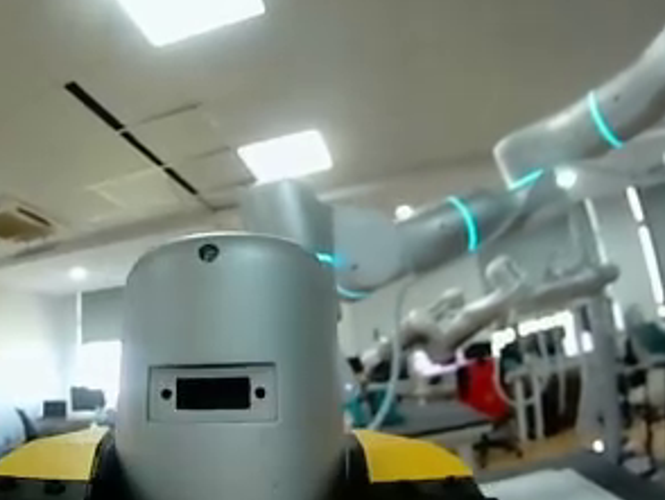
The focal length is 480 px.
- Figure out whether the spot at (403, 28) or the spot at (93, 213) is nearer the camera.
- the spot at (403, 28)
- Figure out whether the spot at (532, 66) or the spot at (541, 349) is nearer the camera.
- the spot at (532, 66)
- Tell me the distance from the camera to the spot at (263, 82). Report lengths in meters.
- 2.67 m
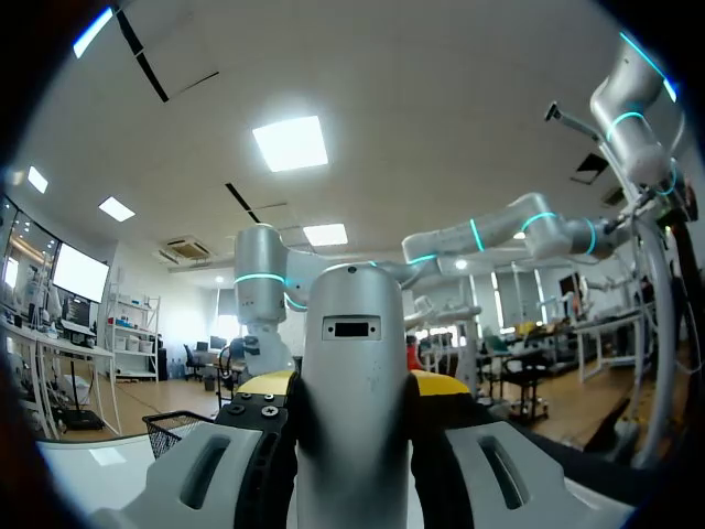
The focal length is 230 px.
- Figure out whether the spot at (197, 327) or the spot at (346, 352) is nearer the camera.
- the spot at (346, 352)
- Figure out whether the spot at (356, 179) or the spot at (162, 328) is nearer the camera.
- the spot at (356, 179)
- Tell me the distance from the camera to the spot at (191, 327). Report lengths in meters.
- 4.50 m
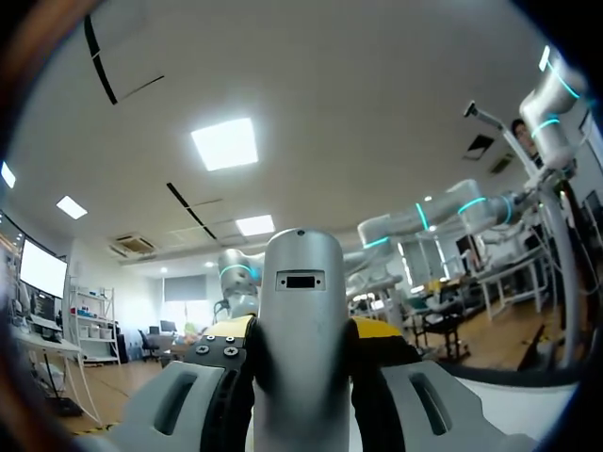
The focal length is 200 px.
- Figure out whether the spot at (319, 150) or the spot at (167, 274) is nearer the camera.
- the spot at (319, 150)
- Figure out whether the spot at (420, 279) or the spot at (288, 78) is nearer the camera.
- the spot at (288, 78)
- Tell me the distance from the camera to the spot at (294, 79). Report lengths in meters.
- 1.29 m
